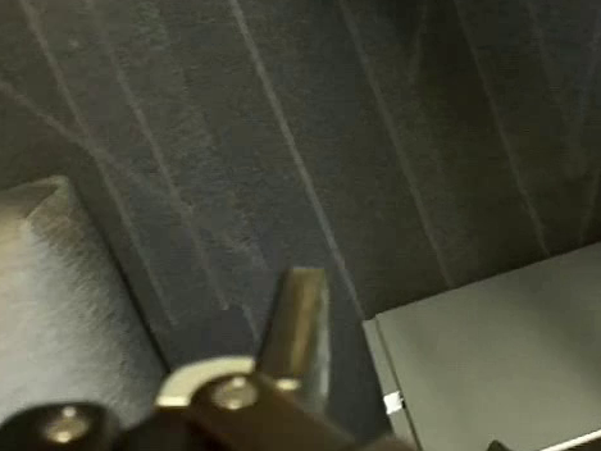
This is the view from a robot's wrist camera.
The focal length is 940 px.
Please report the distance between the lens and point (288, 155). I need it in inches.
About 56.0in.
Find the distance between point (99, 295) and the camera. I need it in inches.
Maybe 46.1in.
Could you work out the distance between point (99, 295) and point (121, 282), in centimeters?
Looks like 13.1cm.
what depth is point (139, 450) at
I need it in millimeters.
Approximately 115mm.
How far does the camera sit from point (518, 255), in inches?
Somewhere near 58.1in.
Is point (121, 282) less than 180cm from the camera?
Yes.
